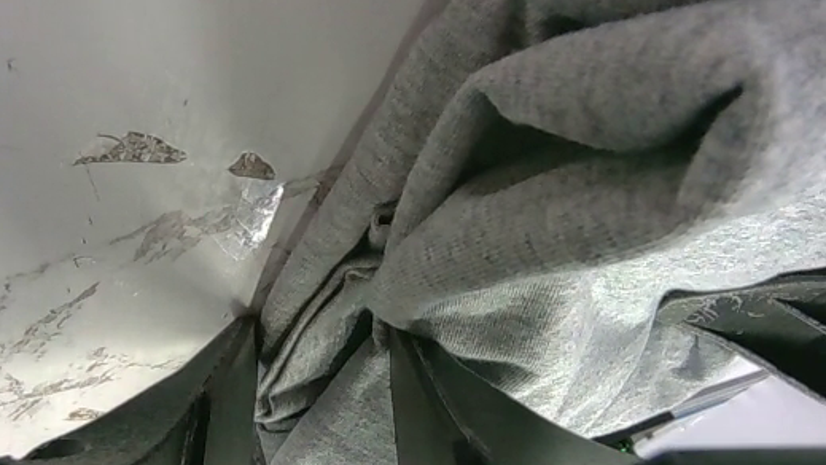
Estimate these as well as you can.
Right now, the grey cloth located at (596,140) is 8 centimetres from the gripper tips.
